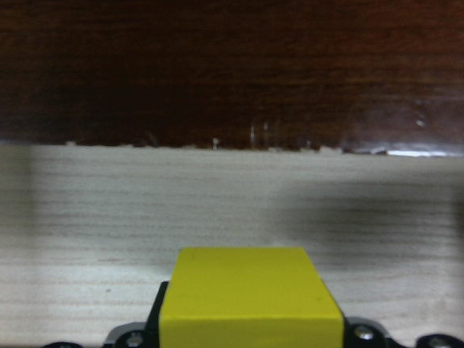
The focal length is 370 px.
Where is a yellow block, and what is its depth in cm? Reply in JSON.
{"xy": [237, 301], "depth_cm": 10.9}
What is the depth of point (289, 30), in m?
0.10
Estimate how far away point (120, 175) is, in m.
0.17
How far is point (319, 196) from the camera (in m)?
0.17
